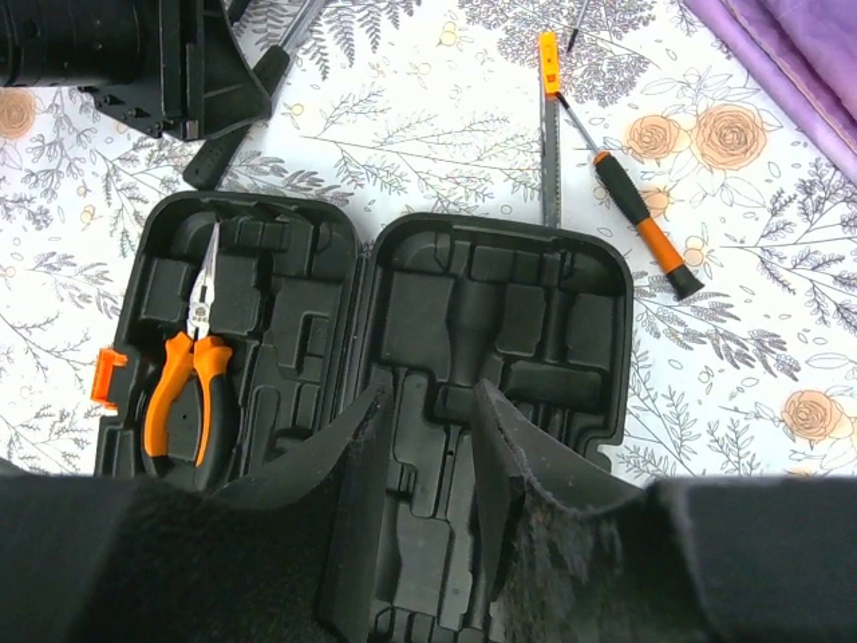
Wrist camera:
**If the pliers at (197, 351) were pushed directly toward the centre of the photo, which way would it move in the image, right or left?
A: left
B: right**
B

**If you had to point to where the handle at (218, 434) is, would you point left or right of centre?
A: left
B: right**
A

**With the camera turning rightward, would whatever is at the centre of the current view leave the shot later or earlier than the pliers at (197, 351)?
A: earlier
B: later**
B

